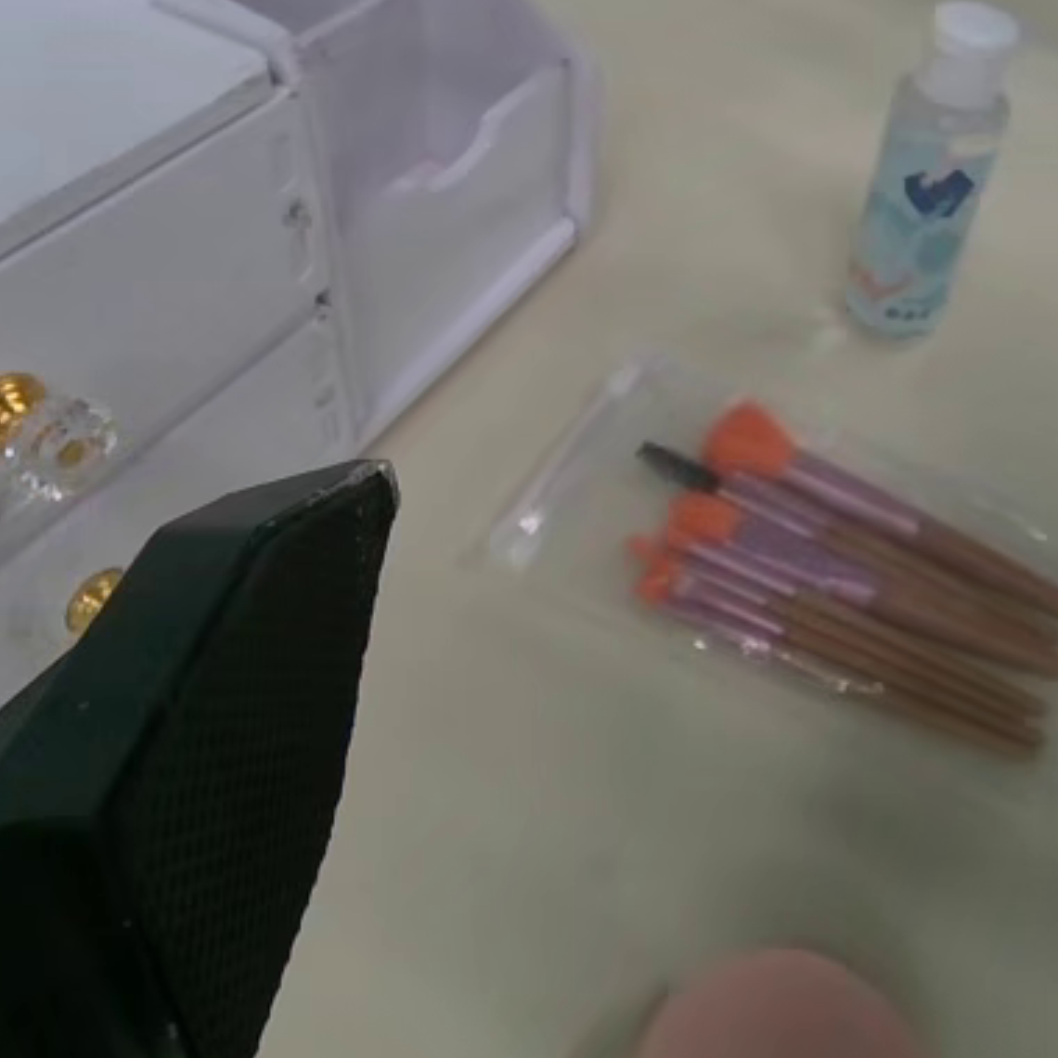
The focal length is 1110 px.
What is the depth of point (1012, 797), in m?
0.24
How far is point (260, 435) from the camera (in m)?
0.24
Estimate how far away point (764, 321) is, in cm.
34.5
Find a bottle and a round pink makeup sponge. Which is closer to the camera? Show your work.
Bottle: at (950, 109), depth ≈ 28.8 cm
Round pink makeup sponge: at (783, 1014), depth ≈ 19.6 cm
Depths: 19.6 < 28.8
Closer: round pink makeup sponge
